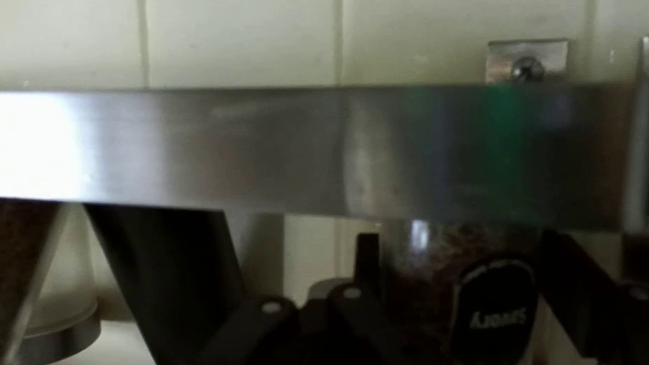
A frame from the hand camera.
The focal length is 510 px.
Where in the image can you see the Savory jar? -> (451, 290)
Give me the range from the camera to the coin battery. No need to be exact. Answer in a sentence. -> I don't see a coin battery.
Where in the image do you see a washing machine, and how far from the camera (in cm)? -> The camera can't see the washing machine from here.
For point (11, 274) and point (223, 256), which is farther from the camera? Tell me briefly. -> Farther: point (223, 256)
